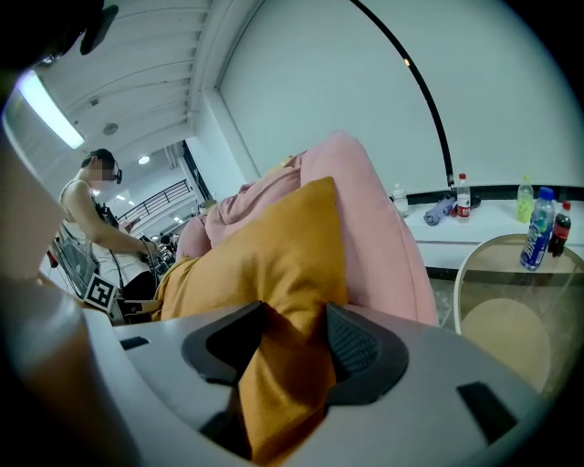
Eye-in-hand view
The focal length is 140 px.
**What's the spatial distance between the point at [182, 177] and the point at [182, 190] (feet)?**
2.1

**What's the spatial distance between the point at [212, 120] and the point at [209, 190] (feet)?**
7.2

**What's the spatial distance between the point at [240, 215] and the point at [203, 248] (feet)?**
0.7

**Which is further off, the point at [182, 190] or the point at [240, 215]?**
point at [182, 190]

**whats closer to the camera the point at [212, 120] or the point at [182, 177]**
point at [212, 120]

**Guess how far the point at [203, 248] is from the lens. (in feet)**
1.4

